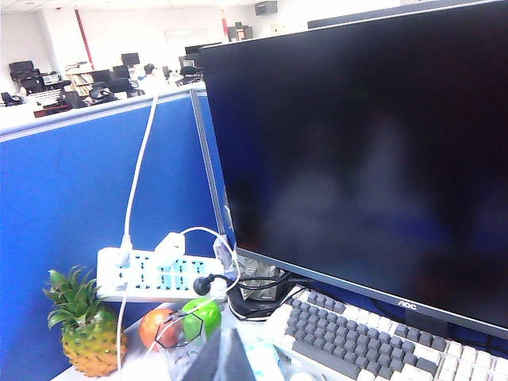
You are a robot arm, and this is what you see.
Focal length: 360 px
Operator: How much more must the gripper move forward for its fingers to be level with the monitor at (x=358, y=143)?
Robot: Approx. 332 mm.
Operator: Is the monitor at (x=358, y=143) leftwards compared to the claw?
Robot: no
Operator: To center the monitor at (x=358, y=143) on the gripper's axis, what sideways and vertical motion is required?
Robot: 120 mm right, 94 mm down.
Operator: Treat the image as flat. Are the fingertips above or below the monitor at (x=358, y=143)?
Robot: Below.
